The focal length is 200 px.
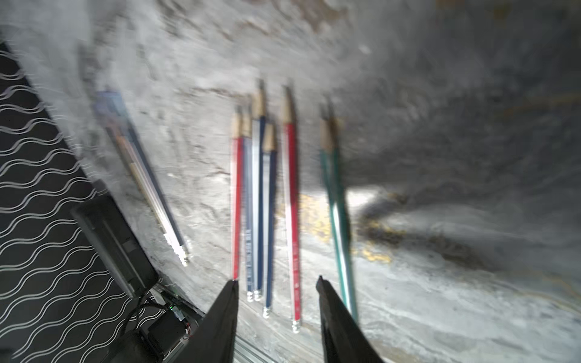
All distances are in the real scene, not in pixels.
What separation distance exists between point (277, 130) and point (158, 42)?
0.357ft

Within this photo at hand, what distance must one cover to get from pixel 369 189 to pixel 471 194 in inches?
1.32

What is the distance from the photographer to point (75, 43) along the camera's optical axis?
23.1cm

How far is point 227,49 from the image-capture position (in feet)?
0.354

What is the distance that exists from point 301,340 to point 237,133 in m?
0.180

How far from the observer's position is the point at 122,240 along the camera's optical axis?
451mm

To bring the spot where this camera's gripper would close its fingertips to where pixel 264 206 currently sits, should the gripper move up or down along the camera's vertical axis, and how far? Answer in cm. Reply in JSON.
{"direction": "up", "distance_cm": 3.3}

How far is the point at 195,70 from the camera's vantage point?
129 millimetres

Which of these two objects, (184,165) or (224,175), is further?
(184,165)

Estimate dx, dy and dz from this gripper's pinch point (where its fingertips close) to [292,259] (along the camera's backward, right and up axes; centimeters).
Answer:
(-4.4, 0.7, -0.1)

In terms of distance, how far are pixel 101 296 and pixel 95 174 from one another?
36.5cm

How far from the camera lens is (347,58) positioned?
0.077m

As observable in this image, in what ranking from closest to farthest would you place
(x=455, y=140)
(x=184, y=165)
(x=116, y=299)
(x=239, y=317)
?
(x=455, y=140) → (x=184, y=165) → (x=239, y=317) → (x=116, y=299)

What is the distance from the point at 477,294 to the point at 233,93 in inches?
5.66

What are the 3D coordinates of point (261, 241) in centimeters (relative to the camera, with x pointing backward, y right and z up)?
(-15.5, -1.5, -4.5)

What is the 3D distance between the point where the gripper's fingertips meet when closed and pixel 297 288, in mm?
64

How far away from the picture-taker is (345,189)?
0.099 metres

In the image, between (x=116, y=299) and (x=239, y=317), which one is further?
(x=116, y=299)

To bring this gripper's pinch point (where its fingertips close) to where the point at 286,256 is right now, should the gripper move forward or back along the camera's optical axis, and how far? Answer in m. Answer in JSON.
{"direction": "forward", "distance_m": 0.053}

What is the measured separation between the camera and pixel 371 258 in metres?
0.105

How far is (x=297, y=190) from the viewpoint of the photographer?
0.384 feet

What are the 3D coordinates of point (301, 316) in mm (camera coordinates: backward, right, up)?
(-168, 17, -107)

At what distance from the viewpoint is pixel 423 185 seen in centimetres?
7.8

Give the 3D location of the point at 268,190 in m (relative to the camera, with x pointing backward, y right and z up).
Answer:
(-0.128, -0.008, -0.008)

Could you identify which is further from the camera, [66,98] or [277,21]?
[66,98]

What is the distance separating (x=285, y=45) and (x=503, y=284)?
0.123 metres

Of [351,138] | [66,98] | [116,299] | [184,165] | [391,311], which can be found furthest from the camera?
[116,299]
